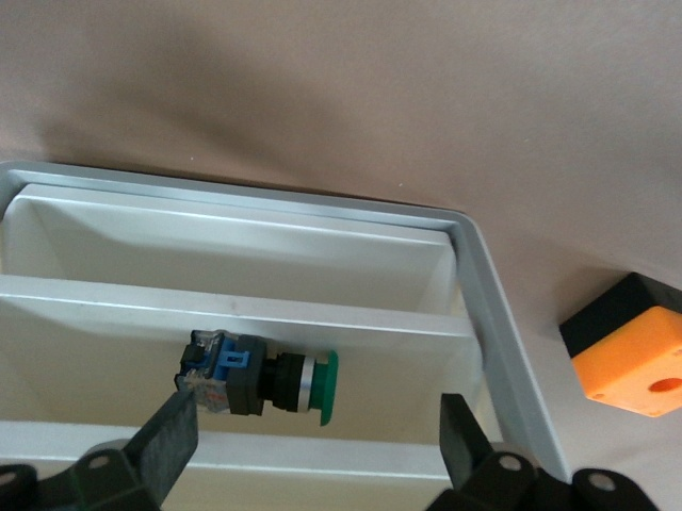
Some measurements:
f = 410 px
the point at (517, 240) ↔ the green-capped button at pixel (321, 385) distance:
16.5 centimetres
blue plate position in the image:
not in this picture
